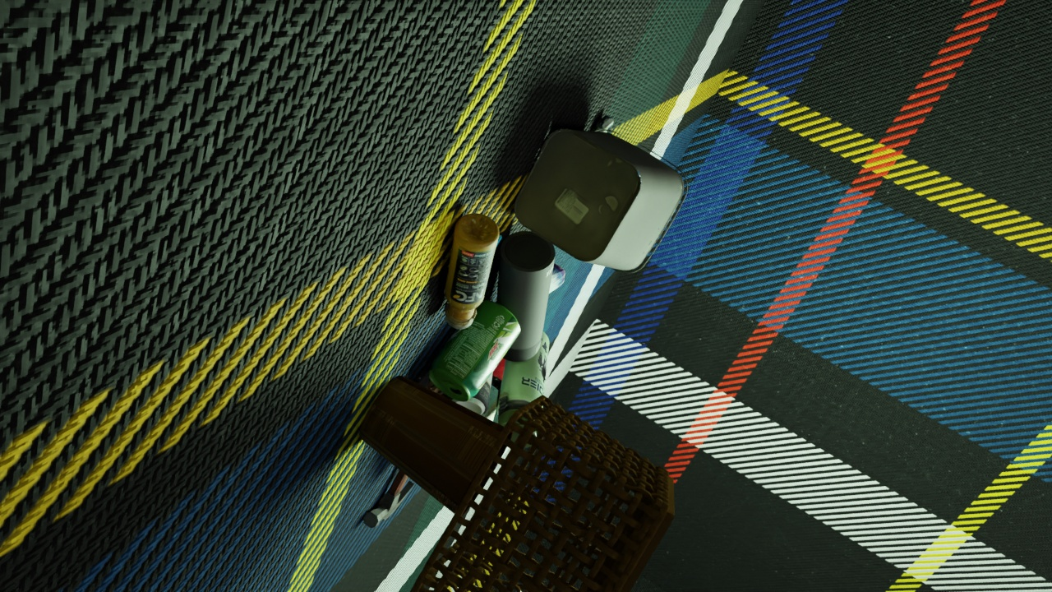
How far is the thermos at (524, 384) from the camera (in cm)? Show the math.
Opposite edges: (544, 332), (500, 424)
True size parallel to the image plane ≈ 17.4 cm
Size in pixels = √((544 - 500)² + (424 - 332)²) = 102 px
Focal length ≈ 750 px
Depth = focal length × true size / size in pixels = 750 × 17.4 / 102 = 127.9 cm
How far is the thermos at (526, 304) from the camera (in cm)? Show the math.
Opposite edges: (528, 231), (520, 361)
True size parallel to the image plane ≈ 20.9 cm
Size in pixels = √((528 - 520)² + (361 - 231)²) = 130 px
Depth = focal length × true size / size in pixels = 750 × 20.9 / 130 = 120.6 cm
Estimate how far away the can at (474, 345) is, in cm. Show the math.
Opposite edges: (507, 308), (443, 394)
True size parallel to the image plane ≈ 16.2 cm
Size in pixels = √((507 - 443)² + (394 - 308)²) = 107 px
Depth = focal length × true size / size in pixels = 750 × 16.2 / 107 = 113.6 cm
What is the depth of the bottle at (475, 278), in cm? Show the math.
Opposite edges: (482, 214), (454, 328)
True size parallel to the image plane ≈ 14.9 cm
Size in pixels = √((482 - 454)² + (328 - 214)²) = 117 px
Depth = focal length × true size / size in pixels = 750 × 14.9 / 117 = 95.5 cm
